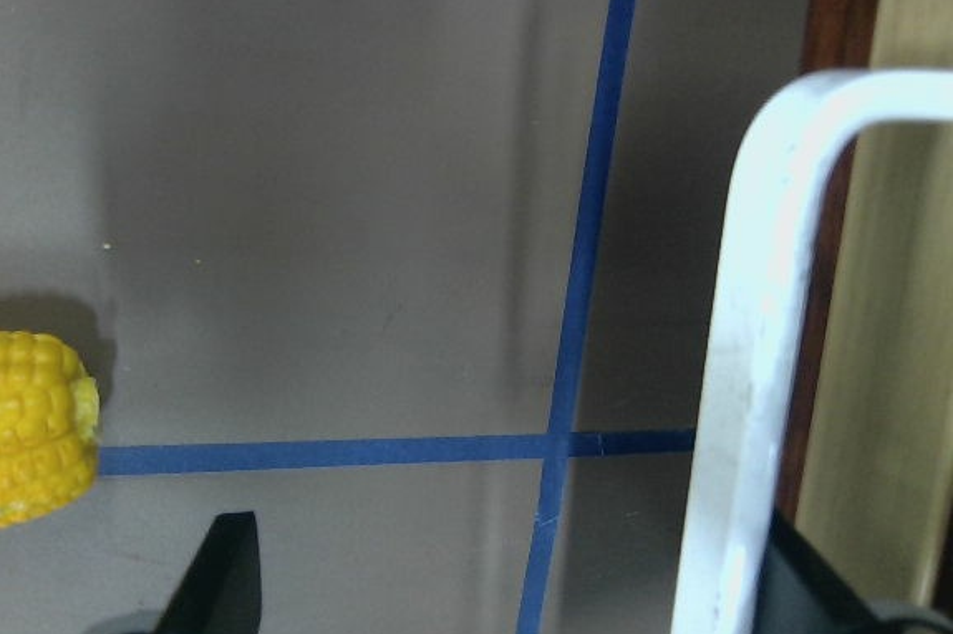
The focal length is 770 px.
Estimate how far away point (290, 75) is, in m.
0.24
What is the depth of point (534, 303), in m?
0.28
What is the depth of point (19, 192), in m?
0.23
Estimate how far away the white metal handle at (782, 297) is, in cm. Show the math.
Actual span ≈ 8.9 cm
Edge pixels: (680, 561), (870, 72)
Span in pixels = √((870 - 680)² + (561 - 72)²) = 525 px
Depth = focal length × actual span / span in pixels = 770 × 8.9 / 525 = 13.1 cm
